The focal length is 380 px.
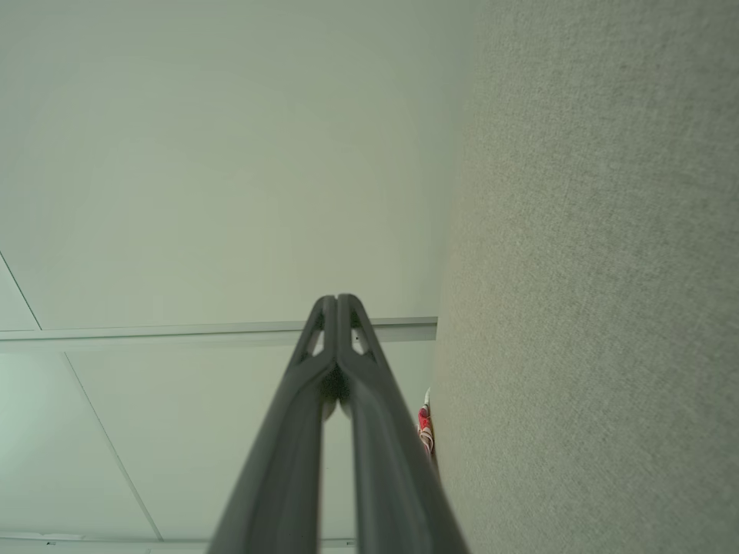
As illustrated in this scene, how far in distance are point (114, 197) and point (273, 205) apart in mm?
234

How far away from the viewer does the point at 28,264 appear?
55.5 cm

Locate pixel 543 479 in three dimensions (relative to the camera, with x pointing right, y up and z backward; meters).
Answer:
(0.100, -0.117, -0.229)

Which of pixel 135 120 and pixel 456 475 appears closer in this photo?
pixel 456 475

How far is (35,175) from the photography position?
48.7cm

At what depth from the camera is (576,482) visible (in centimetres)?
20.2

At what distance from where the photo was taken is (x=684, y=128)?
136mm

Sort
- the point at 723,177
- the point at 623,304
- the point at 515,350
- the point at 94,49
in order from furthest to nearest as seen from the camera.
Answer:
the point at 94,49 > the point at 515,350 > the point at 623,304 > the point at 723,177

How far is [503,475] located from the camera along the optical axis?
279mm

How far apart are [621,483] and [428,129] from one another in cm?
48.1

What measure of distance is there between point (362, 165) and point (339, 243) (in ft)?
0.399

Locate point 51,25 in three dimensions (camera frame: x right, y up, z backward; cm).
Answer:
(-38.3, 30.6, -40.4)

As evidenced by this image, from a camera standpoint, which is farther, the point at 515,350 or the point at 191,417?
the point at 191,417

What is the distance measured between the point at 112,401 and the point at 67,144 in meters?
0.516

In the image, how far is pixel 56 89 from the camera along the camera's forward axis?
436 millimetres

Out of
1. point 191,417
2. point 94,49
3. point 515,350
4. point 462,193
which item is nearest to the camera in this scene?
point 515,350

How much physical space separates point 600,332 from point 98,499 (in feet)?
3.751

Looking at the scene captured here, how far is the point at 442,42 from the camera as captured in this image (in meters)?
0.499

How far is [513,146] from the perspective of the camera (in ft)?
0.817

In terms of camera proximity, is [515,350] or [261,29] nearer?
[515,350]

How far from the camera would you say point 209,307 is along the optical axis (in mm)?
631

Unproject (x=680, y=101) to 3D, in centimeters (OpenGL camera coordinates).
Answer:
(10.5, 6.0, -13.7)

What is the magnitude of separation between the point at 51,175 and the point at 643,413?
26.84 inches
